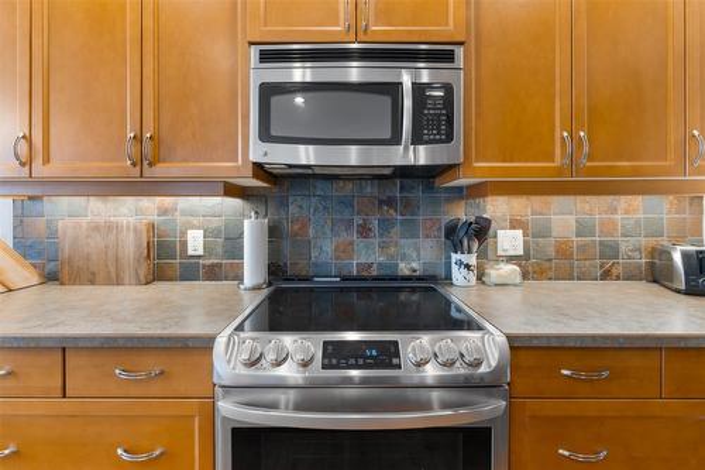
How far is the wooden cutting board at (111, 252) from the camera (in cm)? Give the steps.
Edges: (58, 252), (154, 252)
Actual size ≈ 38.4 cm
Size in the image = 154 - 58 = 96 px
Focal length ≈ 430 px
Distance from the camera = focal length × actual size / size in the image = 430 × 38.4 / 96 = 172.0 cm
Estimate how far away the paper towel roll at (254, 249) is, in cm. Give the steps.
Edges: (256, 218), (254, 288)
Actual size ≈ 27.3 cm
Size in the image = √((256 - 254)² + (288 - 218)²) = 70 px
Distance from the camera = focal length × actual size / size in the image = 430 × 27.3 / 70 = 167.7 cm
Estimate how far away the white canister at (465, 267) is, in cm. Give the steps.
Edges: (463, 253), (463, 286)
Actual size ≈ 12.9 cm
Size in the image = 286 - 253 = 33 px
Distance from the camera = focal length × actual size / size in the image = 430 × 12.9 / 33 = 168.1 cm
